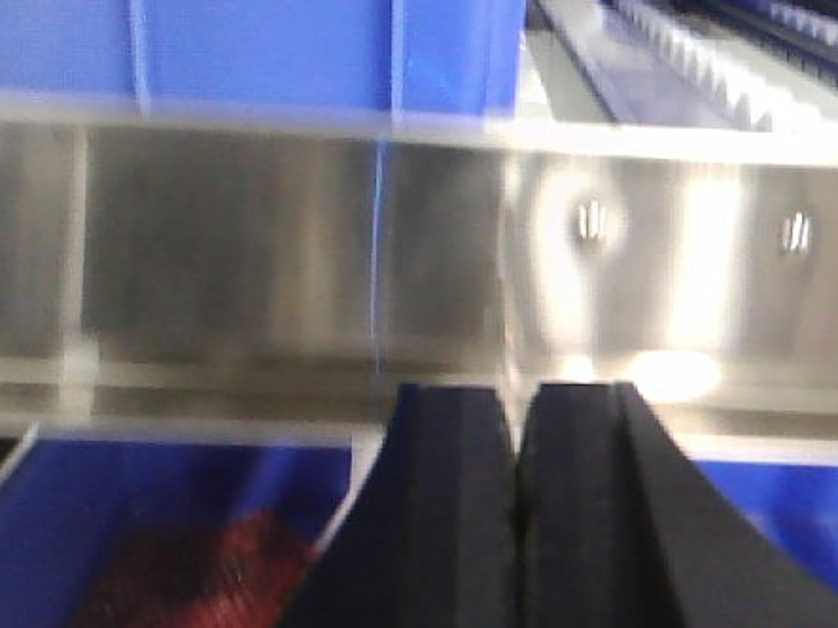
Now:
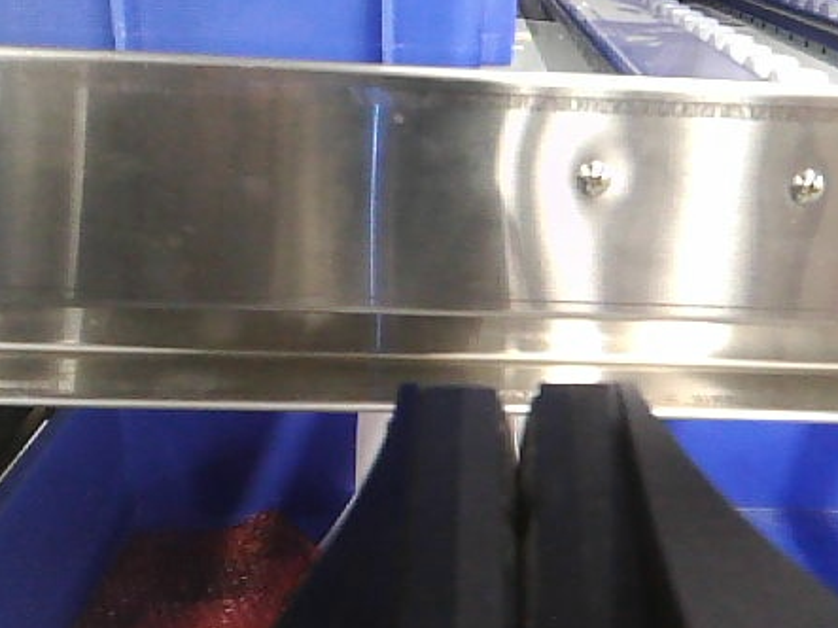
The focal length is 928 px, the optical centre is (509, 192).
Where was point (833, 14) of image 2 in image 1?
[829, 39]
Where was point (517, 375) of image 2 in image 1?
hidden
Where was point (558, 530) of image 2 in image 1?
on the gripper
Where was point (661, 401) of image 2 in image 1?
hidden
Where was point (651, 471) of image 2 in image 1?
on the gripper
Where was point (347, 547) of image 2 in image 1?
on the gripper
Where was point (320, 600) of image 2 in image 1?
on the gripper
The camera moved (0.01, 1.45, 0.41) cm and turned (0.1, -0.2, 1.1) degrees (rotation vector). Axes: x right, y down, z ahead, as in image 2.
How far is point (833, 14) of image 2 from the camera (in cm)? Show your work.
Same point in image 1: (829, 39)
Lens distortion: small
With the camera's turn undone = (829, 39) rotated by (-0.1, 0.2, -1.1) degrees = (830, 34)
Shift in y = 34 - 14 = 20 px
Pixels from centre = 34 - 192 = -158 px
Depth = (focal length · move down - pixels from centre · move ahead) / shift = (928 · 1.45 - (-158) · 0.41) / 20 = (1345.6 - (-64.78)) / 20 = 1410.38 / 20 = 70.5 cm
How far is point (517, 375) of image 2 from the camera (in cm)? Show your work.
Same point in image 1: hidden, so can't triangulate
Estimated depth ≈ 27.5 cm
